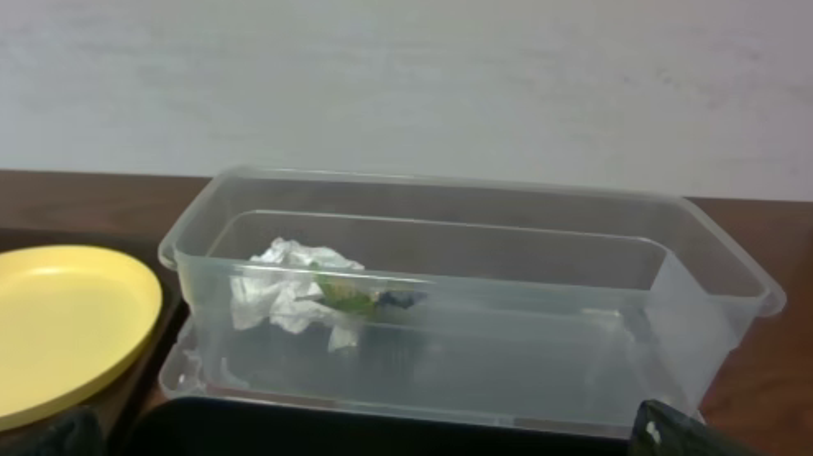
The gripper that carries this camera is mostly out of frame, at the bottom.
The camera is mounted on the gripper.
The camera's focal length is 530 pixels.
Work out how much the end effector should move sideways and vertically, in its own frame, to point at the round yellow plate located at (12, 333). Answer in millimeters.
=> The sideways and vertical offset from the gripper's axis to the round yellow plate located at (12, 333) is 237 millimeters left and 127 millimeters down.
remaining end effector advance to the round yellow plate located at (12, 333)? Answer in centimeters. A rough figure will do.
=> The round yellow plate located at (12, 333) is 23 centimeters ahead.
